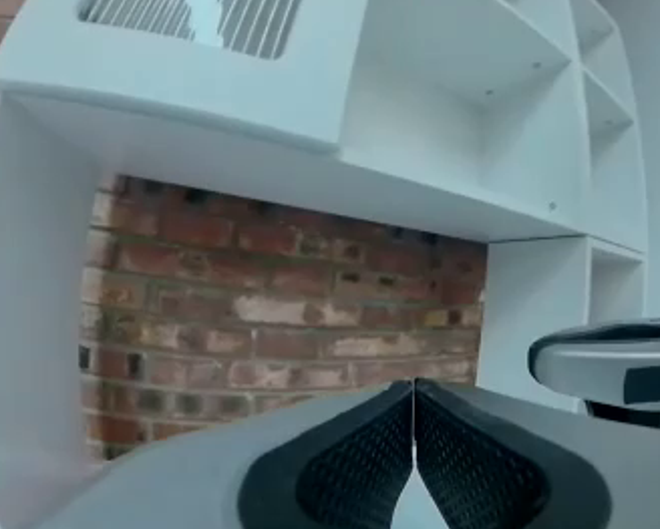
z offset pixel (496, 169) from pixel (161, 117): 0.321 meters
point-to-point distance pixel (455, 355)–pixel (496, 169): 0.417 meters
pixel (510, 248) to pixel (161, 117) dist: 0.555 meters
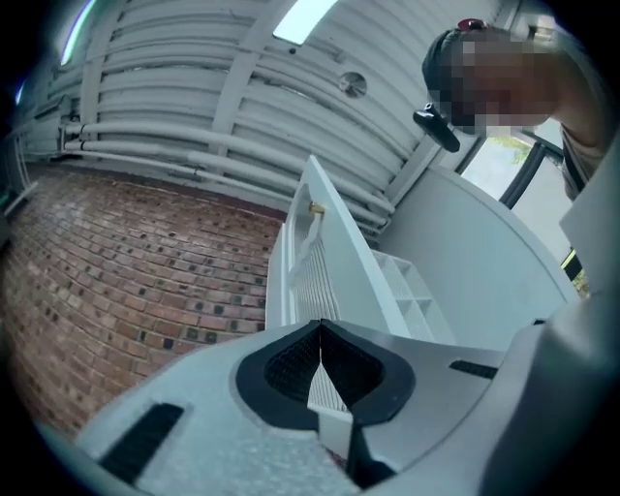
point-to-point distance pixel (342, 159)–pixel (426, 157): 0.890 meters
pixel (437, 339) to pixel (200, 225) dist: 1.615 meters
